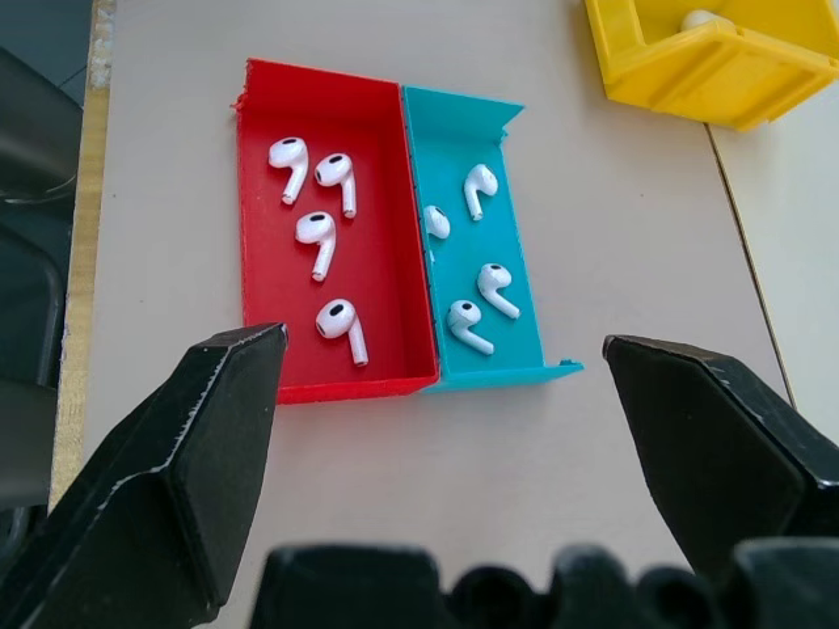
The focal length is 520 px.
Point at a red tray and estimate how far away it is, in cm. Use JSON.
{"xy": [338, 112], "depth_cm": 25.9}
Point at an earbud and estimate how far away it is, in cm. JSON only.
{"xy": [336, 320], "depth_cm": 22.2}
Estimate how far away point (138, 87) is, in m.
0.24
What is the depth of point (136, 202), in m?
0.22
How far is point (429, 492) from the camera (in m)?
0.22
